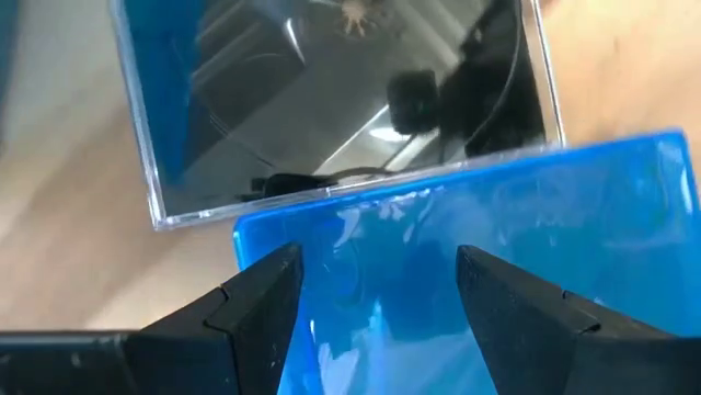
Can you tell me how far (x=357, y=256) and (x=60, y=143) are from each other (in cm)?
10.2

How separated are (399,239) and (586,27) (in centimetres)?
11.9

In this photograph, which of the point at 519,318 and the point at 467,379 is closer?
the point at 519,318

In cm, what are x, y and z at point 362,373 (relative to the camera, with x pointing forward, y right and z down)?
(12.4, 0.3, 6.0)

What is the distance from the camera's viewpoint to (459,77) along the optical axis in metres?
0.14

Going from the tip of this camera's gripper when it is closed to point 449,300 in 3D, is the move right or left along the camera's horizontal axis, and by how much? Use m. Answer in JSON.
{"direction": "right", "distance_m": 0.025}

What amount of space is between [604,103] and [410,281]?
4.36 inches

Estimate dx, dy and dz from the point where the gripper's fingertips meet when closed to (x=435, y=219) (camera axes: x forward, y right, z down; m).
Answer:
(0.017, 0.019, -0.012)

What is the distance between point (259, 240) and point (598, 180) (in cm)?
12.8

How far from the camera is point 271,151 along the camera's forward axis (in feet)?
0.41

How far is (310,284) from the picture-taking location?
0.12m

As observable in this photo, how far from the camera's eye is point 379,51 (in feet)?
0.43

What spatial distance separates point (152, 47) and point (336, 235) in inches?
3.45

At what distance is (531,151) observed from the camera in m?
0.14

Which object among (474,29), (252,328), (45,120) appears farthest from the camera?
(474,29)

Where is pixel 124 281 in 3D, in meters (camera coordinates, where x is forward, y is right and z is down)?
(0.115, -0.075, 0.026)

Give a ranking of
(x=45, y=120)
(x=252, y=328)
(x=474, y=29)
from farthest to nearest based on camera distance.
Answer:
1. (x=474, y=29)
2. (x=45, y=120)
3. (x=252, y=328)

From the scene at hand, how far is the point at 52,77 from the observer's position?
0.366 ft

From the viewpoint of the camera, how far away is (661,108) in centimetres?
15.1

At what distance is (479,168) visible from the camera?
12.8 centimetres

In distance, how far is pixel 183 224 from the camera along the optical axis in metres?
0.12

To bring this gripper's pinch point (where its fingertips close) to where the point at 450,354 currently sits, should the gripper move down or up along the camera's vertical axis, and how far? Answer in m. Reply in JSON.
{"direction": "down", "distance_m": 0.037}

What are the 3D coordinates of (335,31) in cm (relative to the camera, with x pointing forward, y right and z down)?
(12.7, -0.6, -6.1)

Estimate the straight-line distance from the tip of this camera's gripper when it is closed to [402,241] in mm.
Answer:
18

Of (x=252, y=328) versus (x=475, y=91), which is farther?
(x=475, y=91)

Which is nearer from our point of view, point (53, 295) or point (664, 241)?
point (53, 295)

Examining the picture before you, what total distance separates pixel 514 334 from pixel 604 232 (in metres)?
0.09
